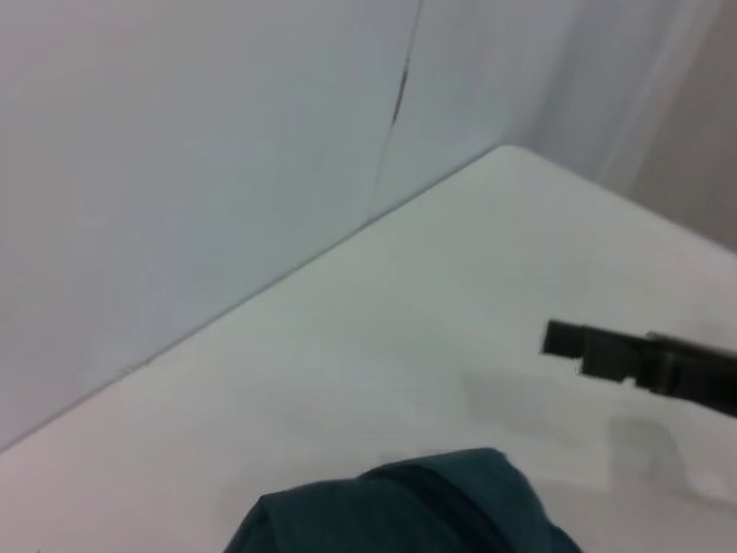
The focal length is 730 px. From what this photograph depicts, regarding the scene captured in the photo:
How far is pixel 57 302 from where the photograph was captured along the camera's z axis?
392mm

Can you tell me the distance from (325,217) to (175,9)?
252mm

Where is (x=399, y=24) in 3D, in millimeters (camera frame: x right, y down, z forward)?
(21, -174, 512)

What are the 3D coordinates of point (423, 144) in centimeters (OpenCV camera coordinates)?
(4.8, -11.7, 65.1)

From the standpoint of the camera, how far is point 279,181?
500mm

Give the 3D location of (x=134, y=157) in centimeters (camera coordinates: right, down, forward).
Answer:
(-12.1, -6.1, 38.0)

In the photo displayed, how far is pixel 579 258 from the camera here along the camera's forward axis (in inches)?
27.03

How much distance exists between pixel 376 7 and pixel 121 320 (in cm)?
25.5

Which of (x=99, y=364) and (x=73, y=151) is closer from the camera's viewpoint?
(x=73, y=151)

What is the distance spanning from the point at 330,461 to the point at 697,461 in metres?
0.262

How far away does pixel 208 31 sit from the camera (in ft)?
1.227

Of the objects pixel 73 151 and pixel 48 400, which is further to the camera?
pixel 48 400

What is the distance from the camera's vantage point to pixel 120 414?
1.494 ft

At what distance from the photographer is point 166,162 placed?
1.312 feet

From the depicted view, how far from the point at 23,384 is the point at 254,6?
0.787ft

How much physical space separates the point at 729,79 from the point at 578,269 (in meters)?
0.772

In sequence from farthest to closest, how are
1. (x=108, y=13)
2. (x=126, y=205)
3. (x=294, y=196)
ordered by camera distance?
(x=294, y=196) > (x=126, y=205) > (x=108, y=13)

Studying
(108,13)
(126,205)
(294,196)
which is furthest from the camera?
(294,196)

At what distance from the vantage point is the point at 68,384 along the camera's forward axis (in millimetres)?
435

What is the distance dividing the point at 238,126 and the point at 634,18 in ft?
2.179

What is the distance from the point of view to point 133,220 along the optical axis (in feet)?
1.327

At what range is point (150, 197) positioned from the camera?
1.329ft

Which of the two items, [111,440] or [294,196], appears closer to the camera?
[111,440]
